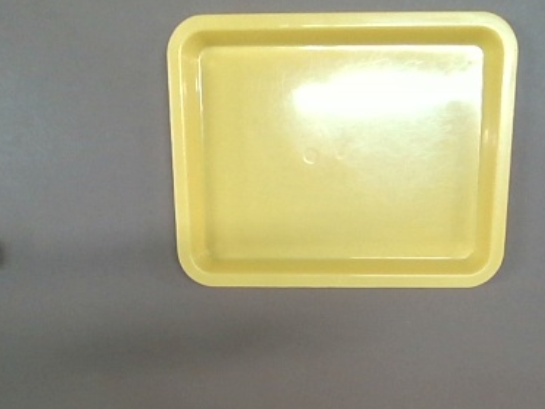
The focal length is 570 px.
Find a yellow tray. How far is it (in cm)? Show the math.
Location: (342, 138)
Edges: (173, 149), (509, 149)
Span in the image = 509 − 173 = 336 px
Actual span ≈ 33.0 cm
Distance from the camera = focal length × actual span ÷ span in the image = 570 × 33.0 ÷ 336 = 56.0 cm
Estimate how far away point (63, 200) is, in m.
0.602
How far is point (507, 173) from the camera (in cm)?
55.8
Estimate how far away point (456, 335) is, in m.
0.617
